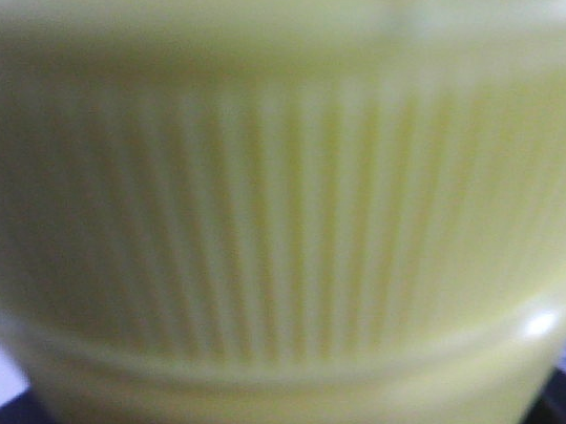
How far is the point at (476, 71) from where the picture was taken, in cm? 15.1 cm
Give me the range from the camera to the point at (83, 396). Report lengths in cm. 9.1 cm
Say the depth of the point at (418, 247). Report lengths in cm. 13.2 cm
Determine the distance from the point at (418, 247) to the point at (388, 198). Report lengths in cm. 1.7 cm
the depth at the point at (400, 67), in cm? 14.5 cm
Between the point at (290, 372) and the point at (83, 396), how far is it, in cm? 4.9 cm
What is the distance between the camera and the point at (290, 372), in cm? 12.4 cm
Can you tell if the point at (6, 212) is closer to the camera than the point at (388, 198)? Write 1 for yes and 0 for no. 1
